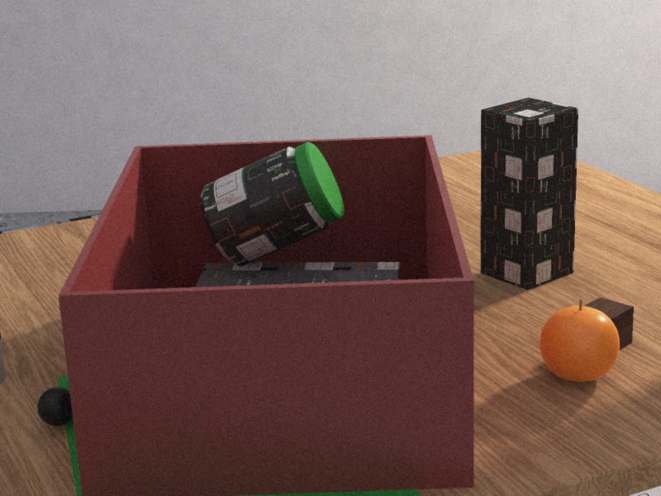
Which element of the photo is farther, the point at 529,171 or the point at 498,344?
the point at 529,171

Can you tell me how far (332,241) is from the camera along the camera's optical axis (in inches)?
52.81

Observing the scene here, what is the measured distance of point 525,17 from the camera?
3689 millimetres

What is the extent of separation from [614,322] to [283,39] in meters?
2.64

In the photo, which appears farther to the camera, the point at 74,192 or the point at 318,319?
the point at 74,192

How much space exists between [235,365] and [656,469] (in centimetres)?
34.9

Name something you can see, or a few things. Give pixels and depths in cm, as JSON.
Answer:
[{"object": "ball", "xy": [55, 406], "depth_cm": 109.5}, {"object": "box", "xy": [528, 191], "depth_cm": 132.6}]

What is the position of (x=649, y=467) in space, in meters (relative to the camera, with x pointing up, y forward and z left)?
(-0.174, 1.027, -0.252)

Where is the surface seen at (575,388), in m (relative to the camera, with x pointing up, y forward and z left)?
(-0.124, 1.144, -0.216)

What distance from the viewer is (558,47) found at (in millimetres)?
3717

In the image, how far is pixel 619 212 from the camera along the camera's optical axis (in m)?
1.59

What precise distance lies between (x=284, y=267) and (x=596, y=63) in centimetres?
266.5

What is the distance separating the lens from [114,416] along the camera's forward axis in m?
0.97

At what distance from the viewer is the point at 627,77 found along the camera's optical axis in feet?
12.28

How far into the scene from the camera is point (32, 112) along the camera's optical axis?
3.81m

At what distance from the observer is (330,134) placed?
3816 millimetres

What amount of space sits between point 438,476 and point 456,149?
113.73 inches
